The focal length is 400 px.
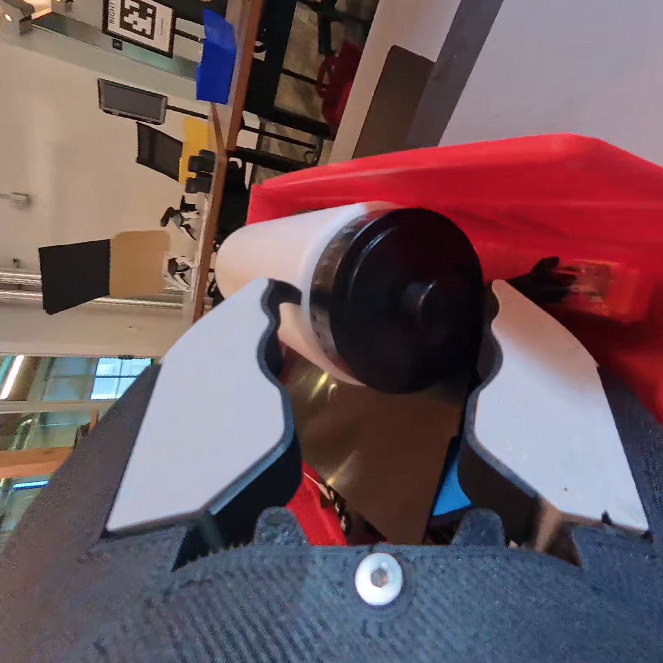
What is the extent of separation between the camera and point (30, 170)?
4078mm

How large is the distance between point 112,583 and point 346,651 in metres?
0.033

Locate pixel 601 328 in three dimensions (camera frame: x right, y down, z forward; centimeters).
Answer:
(9.4, -0.2, 12.6)

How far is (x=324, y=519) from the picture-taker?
0.266 metres

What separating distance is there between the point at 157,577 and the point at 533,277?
13.5 cm

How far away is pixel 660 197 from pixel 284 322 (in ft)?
0.401

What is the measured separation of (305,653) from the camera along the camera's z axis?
0.047 meters

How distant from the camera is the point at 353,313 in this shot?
4.68 inches

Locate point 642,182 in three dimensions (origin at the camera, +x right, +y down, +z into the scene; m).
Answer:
(0.058, -0.028, 0.064)

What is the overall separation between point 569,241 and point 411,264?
56 millimetres

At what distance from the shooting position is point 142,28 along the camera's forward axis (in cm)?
206.3

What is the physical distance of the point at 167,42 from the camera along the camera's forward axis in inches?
83.67

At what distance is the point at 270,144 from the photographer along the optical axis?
12.437 ft

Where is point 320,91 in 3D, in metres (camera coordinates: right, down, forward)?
(-0.034, -1.110, 1.756)

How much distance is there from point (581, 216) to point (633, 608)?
0.085 m

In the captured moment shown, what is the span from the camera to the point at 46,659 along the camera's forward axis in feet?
0.175

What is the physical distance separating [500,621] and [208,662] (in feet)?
0.108

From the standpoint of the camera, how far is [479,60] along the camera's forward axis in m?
0.223
